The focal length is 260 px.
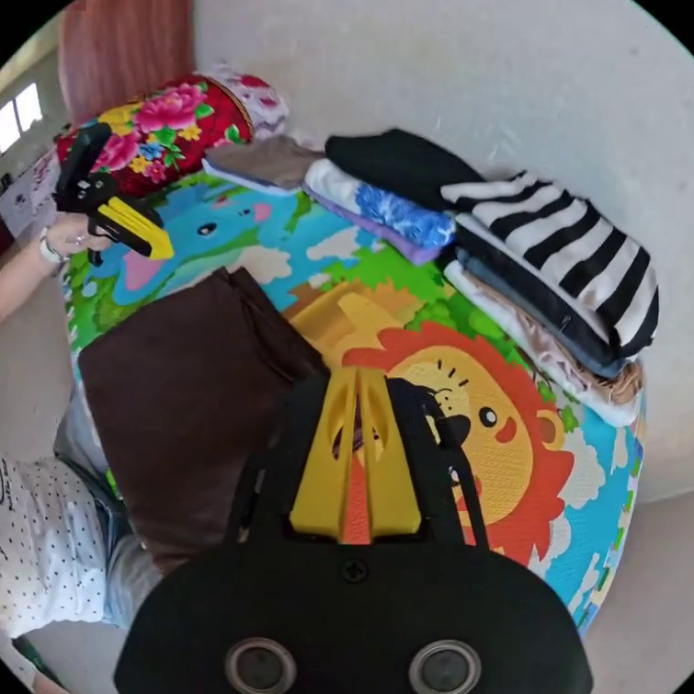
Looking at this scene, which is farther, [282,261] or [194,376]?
[282,261]

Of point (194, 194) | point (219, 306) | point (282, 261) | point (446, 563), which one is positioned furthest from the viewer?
point (194, 194)

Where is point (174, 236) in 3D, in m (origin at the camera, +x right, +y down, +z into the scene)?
(-0.521, -0.345, 0.652)

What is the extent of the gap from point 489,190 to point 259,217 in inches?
25.64

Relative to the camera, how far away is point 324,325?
52.3cm

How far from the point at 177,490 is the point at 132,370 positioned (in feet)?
0.907

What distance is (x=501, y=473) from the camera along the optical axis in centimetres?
36.7

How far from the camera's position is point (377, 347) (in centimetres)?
50.3

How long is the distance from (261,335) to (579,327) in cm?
63.1

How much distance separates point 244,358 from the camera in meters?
0.449

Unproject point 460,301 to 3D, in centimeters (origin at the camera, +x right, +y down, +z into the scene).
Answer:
(27.8, -11.6, 60.1)

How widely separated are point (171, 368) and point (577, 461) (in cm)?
86.1

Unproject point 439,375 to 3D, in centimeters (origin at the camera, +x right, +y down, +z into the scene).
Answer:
(17.9, 5.2, 47.6)

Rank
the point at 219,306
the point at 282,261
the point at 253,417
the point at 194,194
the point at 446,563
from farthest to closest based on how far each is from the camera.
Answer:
1. the point at 194,194
2. the point at 282,261
3. the point at 219,306
4. the point at 253,417
5. the point at 446,563

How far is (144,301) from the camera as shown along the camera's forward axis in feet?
1.737

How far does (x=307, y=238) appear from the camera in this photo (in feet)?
2.245

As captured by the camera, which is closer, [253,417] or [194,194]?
[253,417]

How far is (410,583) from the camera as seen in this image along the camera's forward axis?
0.122 ft

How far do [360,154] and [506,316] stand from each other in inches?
23.38

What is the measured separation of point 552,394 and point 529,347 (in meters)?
0.124

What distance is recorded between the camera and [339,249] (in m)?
0.666

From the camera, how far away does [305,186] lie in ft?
2.588
